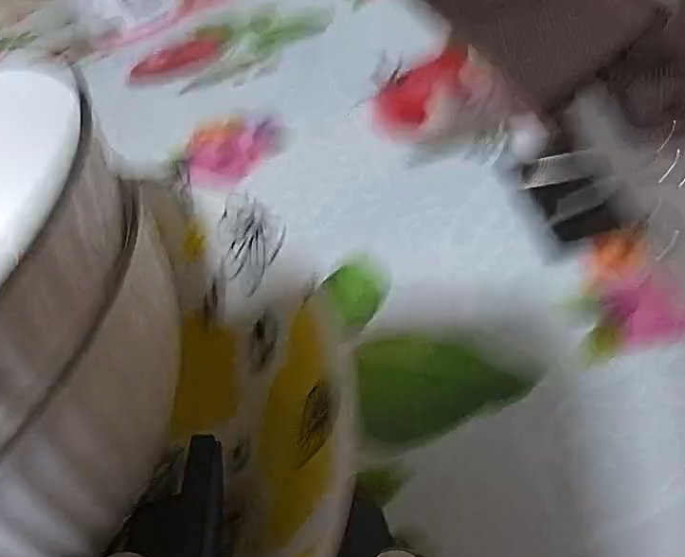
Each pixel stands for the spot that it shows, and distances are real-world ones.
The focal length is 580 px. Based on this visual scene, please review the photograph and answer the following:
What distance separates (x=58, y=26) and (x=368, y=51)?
394 millimetres

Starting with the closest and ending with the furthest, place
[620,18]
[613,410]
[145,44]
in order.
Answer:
[613,410] → [145,44] → [620,18]

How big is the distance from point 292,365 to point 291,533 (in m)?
0.03

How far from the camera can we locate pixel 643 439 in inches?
4.74

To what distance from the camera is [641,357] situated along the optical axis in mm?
135

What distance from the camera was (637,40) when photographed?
0.47 meters

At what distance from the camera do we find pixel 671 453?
0.12 metres

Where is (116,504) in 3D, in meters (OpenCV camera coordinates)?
(-0.036, 0.037, 0.084)

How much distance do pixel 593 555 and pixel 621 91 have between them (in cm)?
50.9

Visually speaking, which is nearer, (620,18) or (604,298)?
(604,298)

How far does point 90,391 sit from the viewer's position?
0.08m

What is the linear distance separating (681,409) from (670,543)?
0.03 m

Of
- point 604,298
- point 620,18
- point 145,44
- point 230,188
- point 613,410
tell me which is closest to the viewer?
point 613,410

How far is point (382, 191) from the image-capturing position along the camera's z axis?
0.671 ft

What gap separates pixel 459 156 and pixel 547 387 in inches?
3.98

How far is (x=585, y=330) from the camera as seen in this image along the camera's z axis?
5.83 inches

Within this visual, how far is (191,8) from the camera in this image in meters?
0.41

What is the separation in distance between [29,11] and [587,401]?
71.8 cm

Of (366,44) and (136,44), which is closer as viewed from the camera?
(366,44)

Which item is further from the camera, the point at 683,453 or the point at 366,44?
the point at 366,44

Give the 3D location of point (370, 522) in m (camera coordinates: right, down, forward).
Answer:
(0.006, 0.039, 0.088)

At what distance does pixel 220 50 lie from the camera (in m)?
0.33

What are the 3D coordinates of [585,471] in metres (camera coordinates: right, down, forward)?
(0.057, 0.043, 0.121)
